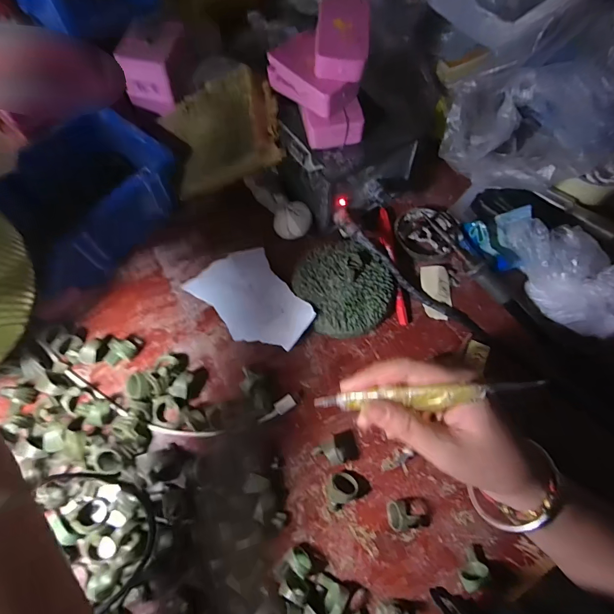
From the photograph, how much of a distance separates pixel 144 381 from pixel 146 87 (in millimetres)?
311

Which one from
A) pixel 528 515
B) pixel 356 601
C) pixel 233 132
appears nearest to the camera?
pixel 528 515

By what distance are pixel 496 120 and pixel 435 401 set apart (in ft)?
1.17

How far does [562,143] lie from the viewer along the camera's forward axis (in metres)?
0.40

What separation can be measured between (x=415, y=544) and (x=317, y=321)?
21.3 cm

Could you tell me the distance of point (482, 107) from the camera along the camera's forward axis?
43.8 cm

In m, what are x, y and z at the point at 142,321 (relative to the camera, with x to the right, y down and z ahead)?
(-0.170, 0.015, 0.386)

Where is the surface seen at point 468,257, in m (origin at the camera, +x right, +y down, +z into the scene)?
(0.169, -0.052, 0.392)

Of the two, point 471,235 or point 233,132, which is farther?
point 471,235

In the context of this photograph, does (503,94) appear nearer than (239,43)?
Yes

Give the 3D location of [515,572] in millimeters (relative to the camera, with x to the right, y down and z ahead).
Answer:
(177, 225, 316)

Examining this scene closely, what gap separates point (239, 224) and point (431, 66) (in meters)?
0.31

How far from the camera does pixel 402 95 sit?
485 millimetres

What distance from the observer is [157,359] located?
36.8 cm

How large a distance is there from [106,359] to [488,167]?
1.531 ft

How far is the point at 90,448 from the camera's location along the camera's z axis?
314 mm

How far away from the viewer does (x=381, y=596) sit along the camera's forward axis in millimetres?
304

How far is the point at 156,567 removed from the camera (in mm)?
305

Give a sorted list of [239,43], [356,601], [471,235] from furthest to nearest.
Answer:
[239,43]
[471,235]
[356,601]

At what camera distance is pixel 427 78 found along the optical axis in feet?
1.51

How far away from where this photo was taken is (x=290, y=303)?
38.2 cm

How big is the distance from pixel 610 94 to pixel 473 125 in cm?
12.4

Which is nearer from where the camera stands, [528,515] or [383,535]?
[528,515]
